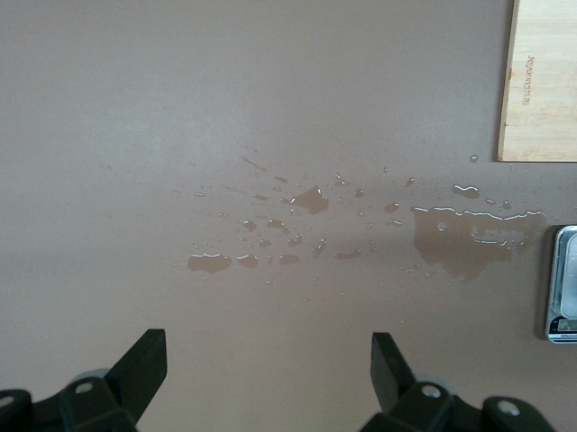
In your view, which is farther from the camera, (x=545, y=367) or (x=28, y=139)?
(x=545, y=367)

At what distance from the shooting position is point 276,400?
63.5cm

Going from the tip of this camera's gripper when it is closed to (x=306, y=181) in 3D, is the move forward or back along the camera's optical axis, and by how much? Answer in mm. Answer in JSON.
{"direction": "forward", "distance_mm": 399}

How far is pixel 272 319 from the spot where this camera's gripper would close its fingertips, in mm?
457

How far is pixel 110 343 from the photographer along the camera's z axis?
2.032ft

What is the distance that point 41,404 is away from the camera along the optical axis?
0.104 m

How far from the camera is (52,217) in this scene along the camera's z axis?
579mm

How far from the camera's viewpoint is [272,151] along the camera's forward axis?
55.6 cm

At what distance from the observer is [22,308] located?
0.609m

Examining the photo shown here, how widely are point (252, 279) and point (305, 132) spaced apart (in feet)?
0.846

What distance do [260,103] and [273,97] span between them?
0.023 meters

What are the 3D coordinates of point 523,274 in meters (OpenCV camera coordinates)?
(0.393, 0.092, 0.587)

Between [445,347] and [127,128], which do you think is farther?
[445,347]

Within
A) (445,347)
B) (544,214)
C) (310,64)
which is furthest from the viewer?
(445,347)

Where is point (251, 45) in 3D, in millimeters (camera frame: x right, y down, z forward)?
(-60, -265, 527)

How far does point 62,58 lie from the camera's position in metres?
0.533

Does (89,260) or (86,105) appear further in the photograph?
(89,260)

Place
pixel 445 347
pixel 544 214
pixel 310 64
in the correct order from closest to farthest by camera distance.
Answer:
pixel 310 64 < pixel 544 214 < pixel 445 347

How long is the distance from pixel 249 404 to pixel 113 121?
21.41 inches

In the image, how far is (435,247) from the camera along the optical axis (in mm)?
581

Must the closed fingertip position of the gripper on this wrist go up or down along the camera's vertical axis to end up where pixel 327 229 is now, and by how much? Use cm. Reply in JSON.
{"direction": "up", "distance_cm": 4.7}

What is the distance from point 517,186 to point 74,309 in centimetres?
77.8

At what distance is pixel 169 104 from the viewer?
0.544 m

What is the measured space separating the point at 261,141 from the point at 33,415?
48.9 centimetres

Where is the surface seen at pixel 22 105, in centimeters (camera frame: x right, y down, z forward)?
(-42.3, -18.0, 54.7)

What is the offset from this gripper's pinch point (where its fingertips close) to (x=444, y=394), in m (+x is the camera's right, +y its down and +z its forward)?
(0.056, -0.010, -0.062)

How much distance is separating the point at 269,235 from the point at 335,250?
0.374ft
